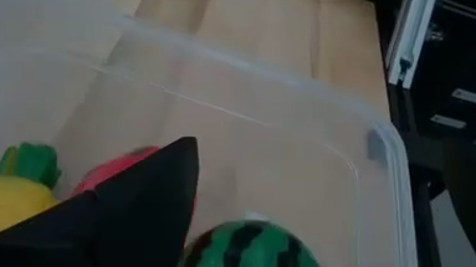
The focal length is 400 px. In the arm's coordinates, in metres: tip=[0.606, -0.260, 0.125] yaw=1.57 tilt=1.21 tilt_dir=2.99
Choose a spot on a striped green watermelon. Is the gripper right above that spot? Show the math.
Striped green watermelon: pixel (246, 266)
Where the gripper would land: (263, 242)
Gap right in the picture ≈ -0.005 m
Gap up in the picture ≈ -0.008 m
Picture right, in the arm's axes = (cos(yaw), sin(yaw)) = (cos(1.57), sin(1.57)) = (0.001, 1.000)
Picture up, in the arm's axes = (-sin(yaw), cos(yaw)) = (-1.000, 0.001)
Move = gap right × picture right + gap up × picture up = -0.005 × (0.001, 1.000) + (-0.008) × (-1.000, 0.001) = (0.008, -0.005) m
New position = tip + move = (0.606, -0.260) + (0.008, -0.005) = (0.614, -0.265) m
Length of the move = √(0.008² + (-0.005)²) = 0.009 m
Lined up (within 0.02 m)? 0.009 < 0.02, so yes
